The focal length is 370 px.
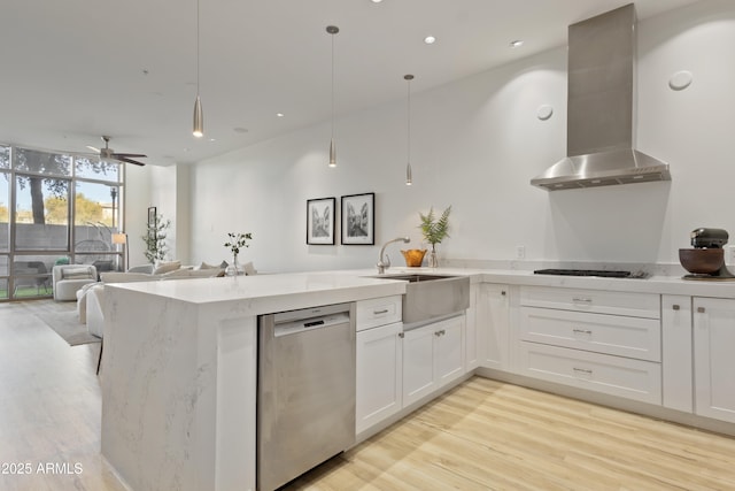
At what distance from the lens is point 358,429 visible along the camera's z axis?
6.91ft

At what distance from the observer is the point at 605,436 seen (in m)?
2.33

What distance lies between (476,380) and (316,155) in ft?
13.3

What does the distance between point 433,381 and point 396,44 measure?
2.98 metres

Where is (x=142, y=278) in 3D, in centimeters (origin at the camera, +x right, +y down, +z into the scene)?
(-251, 37, 418)

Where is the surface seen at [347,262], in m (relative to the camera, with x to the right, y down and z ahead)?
(-0.29, 0.25, 5.42)

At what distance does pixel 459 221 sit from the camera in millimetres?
4195

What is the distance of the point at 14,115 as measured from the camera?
5.59m

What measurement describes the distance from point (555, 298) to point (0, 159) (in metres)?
10.3

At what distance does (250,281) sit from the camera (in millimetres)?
2334

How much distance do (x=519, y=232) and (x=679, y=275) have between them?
1.29m

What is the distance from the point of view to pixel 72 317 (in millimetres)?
5922

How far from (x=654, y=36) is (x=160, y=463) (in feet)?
14.5

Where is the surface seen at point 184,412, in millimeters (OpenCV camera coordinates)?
(-730, 663, 1491)

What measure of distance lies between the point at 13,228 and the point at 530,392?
9951mm

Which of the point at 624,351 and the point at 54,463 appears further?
the point at 624,351

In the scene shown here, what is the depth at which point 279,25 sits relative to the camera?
3234 mm

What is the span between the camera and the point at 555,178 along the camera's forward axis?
3066 mm

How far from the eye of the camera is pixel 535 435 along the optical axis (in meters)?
2.34

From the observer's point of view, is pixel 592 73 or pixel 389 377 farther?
pixel 592 73

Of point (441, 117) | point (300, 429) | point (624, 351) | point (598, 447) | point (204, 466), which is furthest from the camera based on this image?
point (441, 117)

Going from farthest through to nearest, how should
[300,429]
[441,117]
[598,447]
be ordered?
[441,117]
[598,447]
[300,429]

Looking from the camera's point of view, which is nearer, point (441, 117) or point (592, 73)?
point (592, 73)
